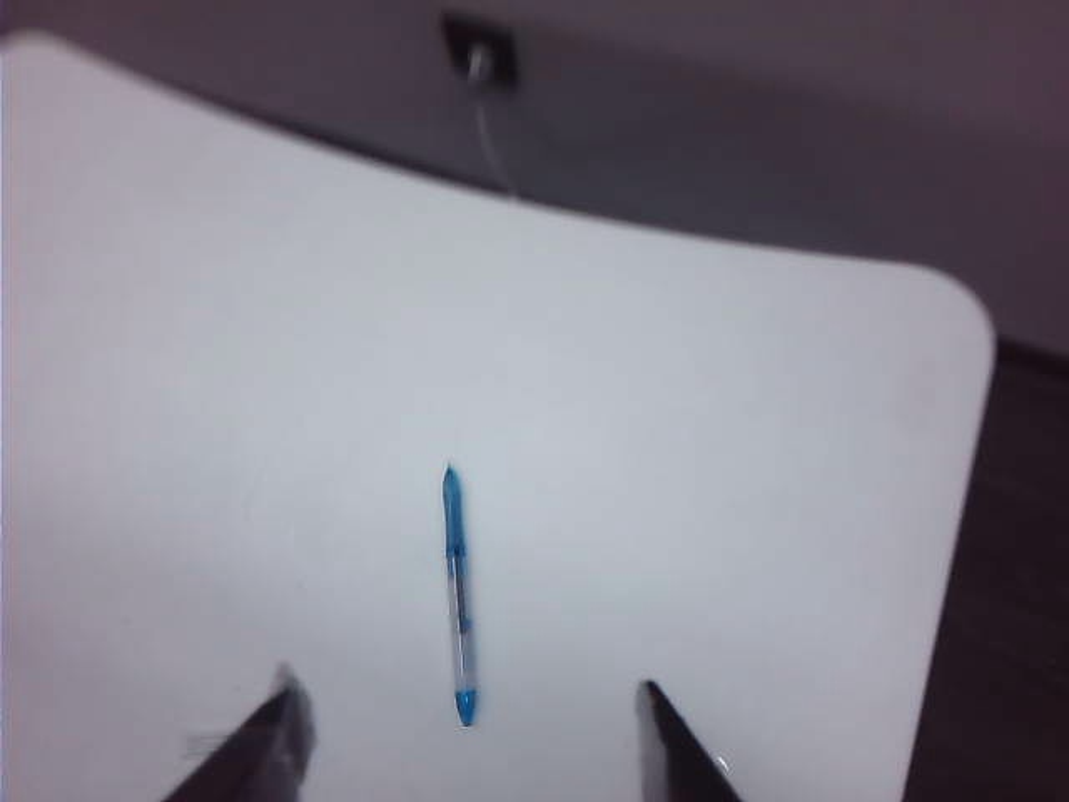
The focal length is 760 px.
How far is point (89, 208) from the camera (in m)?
0.52
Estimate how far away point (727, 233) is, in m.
1.04
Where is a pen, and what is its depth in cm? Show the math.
Location: (465, 692)
Edge pixels: (452, 468), (468, 725)
Apparent size = √((468 - 452)² + (725 - 468)²) = 257 px
True size ≈ 13.8 cm
Depth = focal length · true size / apparent size = 760 · 13.8 / 257 = 40.8 cm
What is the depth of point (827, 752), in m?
0.38
